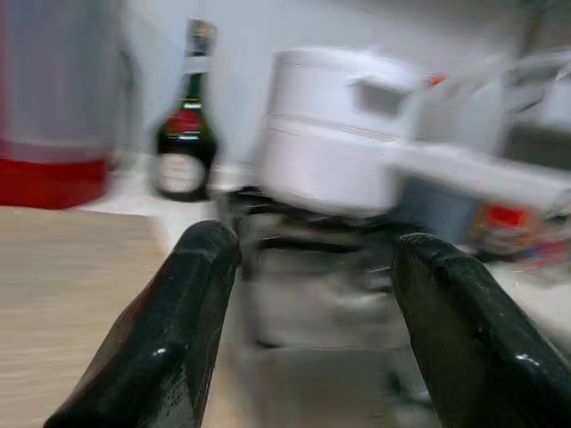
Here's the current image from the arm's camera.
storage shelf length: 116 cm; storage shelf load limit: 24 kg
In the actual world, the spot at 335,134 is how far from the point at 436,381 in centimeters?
approx. 33.5 centimetres
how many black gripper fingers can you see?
two
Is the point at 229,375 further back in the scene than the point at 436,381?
yes
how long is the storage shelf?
the storage shelf is 116 cm long.
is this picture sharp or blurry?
it's quite blurry, as if the camera was moving.
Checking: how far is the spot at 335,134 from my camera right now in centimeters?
approx. 38.8 centimetres
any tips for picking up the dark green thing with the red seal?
grip it gently around the body and keep it upright, since it looks like glass and could tip or break.
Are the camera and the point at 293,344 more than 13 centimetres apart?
yes
